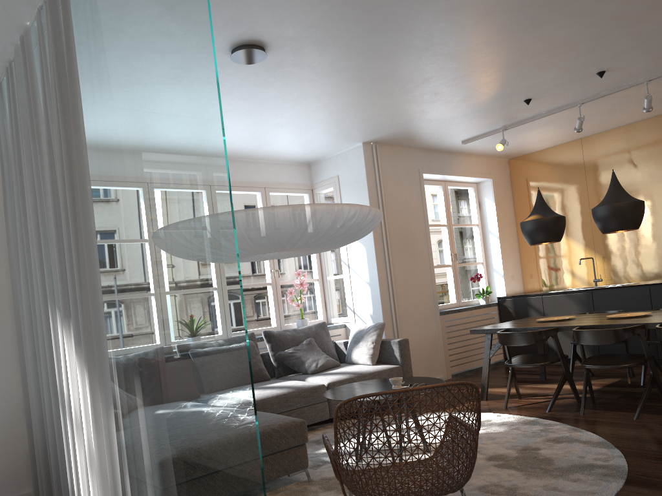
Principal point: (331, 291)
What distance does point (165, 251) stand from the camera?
2227 millimetres

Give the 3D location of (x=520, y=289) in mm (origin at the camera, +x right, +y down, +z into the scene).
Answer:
(2650, -27, 8011)

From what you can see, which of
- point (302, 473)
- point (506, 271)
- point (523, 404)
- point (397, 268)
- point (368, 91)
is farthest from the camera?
point (506, 271)

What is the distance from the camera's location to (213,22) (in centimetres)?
329

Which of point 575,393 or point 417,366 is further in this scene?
point 417,366

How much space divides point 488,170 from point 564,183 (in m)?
0.99

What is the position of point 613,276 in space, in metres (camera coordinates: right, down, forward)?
(3.52, -0.18, 7.11)

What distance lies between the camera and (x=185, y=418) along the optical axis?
2207 mm

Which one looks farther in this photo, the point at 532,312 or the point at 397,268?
the point at 532,312

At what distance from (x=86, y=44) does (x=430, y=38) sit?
2215 millimetres

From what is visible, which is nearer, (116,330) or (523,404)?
(116,330)

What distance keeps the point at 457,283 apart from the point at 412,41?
13.6ft

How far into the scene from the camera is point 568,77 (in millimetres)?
4941

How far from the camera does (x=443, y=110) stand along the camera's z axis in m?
5.47

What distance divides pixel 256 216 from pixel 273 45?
137 centimetres

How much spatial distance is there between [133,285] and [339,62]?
2.41 m

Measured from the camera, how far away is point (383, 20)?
351 centimetres

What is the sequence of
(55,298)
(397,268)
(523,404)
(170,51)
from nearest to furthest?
(170,51) → (55,298) → (523,404) → (397,268)

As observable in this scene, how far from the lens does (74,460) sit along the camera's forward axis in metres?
3.01

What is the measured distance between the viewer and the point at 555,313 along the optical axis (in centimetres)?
699

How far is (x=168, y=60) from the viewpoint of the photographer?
6.81ft

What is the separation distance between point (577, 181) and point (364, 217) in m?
5.12

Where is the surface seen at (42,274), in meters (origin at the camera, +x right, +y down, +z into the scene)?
(-1.61, -0.09, 3.20)
